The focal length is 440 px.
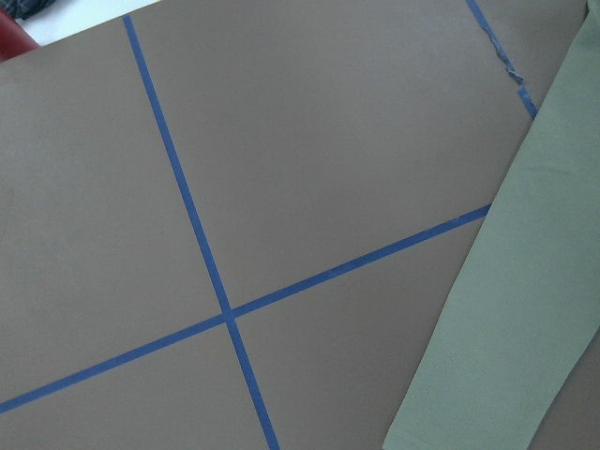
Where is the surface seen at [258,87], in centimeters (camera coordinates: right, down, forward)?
(-5.0, -16.7, 52.1)

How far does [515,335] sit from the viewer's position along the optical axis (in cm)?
44.2

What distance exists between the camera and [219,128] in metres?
0.513

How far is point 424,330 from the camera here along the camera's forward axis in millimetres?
450

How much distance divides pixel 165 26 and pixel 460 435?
0.573 m

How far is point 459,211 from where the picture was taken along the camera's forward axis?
47.4 centimetres

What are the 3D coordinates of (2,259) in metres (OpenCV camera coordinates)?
(-0.340, 0.036, 0.495)

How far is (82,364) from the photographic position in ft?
1.524

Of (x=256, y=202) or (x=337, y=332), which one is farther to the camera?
(x=256, y=202)

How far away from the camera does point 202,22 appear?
54.5 centimetres

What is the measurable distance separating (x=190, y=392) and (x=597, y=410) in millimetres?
405

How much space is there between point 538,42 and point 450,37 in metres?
0.102

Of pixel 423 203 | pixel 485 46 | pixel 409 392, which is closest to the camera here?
pixel 409 392

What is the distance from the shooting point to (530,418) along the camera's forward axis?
424mm

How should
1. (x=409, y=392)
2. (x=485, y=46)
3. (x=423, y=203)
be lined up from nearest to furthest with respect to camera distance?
1. (x=409, y=392)
2. (x=423, y=203)
3. (x=485, y=46)

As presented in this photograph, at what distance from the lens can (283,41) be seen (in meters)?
0.532

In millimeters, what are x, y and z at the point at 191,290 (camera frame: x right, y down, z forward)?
(-118, 68, 474)

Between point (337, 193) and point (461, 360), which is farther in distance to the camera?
point (337, 193)

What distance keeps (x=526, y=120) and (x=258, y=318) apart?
37.2 cm

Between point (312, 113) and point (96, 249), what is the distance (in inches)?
11.47

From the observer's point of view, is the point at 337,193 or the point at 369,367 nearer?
the point at 369,367

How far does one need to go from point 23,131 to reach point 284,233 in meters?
0.345

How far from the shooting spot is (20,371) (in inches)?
18.38
